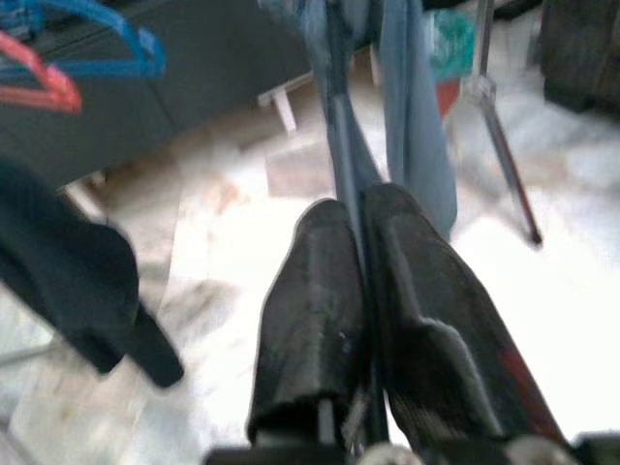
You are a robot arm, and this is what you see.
<question>So which is further, pixel [206, 418] or pixel [577, 224]?</question>
<answer>Pixel [577, 224]</answer>
<question>I want to know how far pixel [605, 288] is from the camera. (Unit: cm)</question>
<answer>84.8 cm</answer>
<question>the depth at pixel [578, 263] (cm)?</question>
<answer>89.7 cm</answer>
<question>Estimate how far from the lens pixel [526, 213] is. (Unit: cm)</question>
<answer>88.9 cm</answer>
<question>How far would I have to move to get from pixel [154, 320] to pixel [526, 213] in a straight line (cm)?</question>
<answer>81.9 cm</answer>
<question>Compute the depth of pixel [201, 284] in camera coordinates. (Unit: cm)</question>
<answer>109.7 cm</answer>
<question>How far off is pixel [605, 288] from pixel [206, 418] (cm)?</question>
<answer>89.9 cm</answer>
